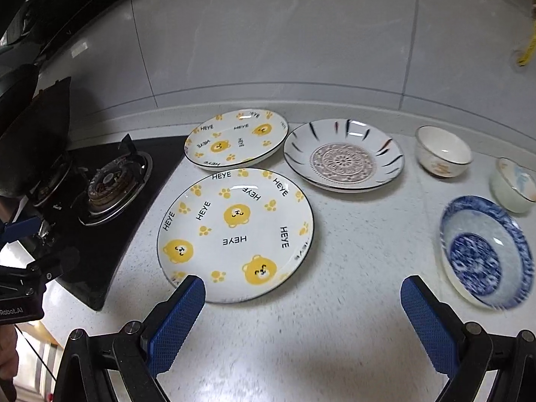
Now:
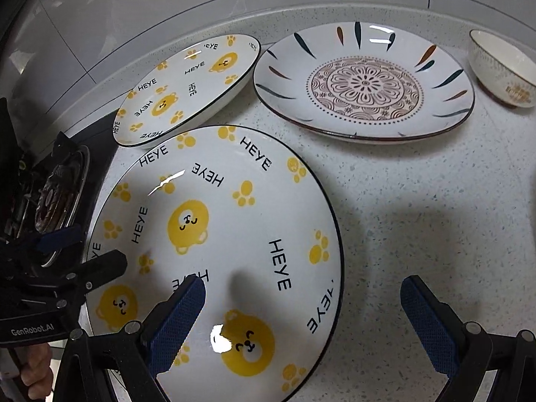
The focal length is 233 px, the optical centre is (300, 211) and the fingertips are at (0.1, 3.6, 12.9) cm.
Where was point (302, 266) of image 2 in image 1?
[295, 237]
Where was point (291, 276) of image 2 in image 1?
[289, 242]
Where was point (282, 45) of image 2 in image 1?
[301, 130]
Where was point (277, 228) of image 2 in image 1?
[285, 222]
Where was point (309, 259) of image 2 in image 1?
[298, 233]
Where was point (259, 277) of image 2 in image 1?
[273, 242]
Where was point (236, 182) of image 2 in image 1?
[268, 199]
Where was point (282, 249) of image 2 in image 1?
[287, 230]
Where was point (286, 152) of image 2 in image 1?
[296, 188]
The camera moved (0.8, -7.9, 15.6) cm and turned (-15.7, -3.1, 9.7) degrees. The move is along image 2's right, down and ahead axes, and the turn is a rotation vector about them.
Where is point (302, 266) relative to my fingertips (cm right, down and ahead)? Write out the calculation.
In image 1: (295, 237)
Lens distortion: small
Corrected for the turn = (295, 237) rotated by (15.7, 3.1, -9.7) degrees = (307, 172)
Shift in y = 172 - 266 = -94 px
Pixels from centre = 172 - 211 = -39 px
Depth = (focal length · move down - pixels from centre · move ahead) / shift = (233 · (-7.9) - (-39) · 15.6) / (-94) = (-1840.7 - (-608.4)) / (-94) = -1232.3 / (-94) = 13.1 cm
Right of the camera = (x - centre x) · depth / focal length = (302 - 300) · 13.1 / 233 = 0.1 cm
Down from the camera = (y - centre y) · depth / focal length = (266 - 211) · 13.1 / 233 = 3.1 cm
Offset = (right, down, depth) - fingertips = (0.1, 3.1, 13.1) - (0.1, 3.6, 12.9) = (0.0, -0.5, 0.2) cm
If I closed now, would that point be between the fingertips? yes
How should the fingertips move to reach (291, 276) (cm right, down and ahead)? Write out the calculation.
In image 1: (289, 242)
Lens distortion: small
Corrected for the turn = (289, 242) rotated by (15.7, 3.1, -9.7) degrees = (302, 178)
Shift in y = 178 - 276 = -98 px
Pixels from centre = 178 - 211 = -33 px
Depth = (focal length · move down - pixels from centre · move ahead) / shift = (233 · (-7.9) - (-33) · 15.6) / (-98) = (-1840.7 - (-514.8)) / (-98) = -1325.9 / (-98) = 13.5 cm
Right of the camera = (x - centre x) · depth / focal length = (291 - 300) · 13.5 / 233 = -0.5 cm
Down from the camera = (y - centre y) · depth / focal length = (276 - 211) · 13.5 / 233 = 3.8 cm
Offset = (right, down, depth) - fingertips = (-0.5, 3.8, 13.5) - (0.1, 3.6, 12.9) = (-0.6, 0.2, 0.6) cm
If I closed now, would that point be between the fingertips? maybe
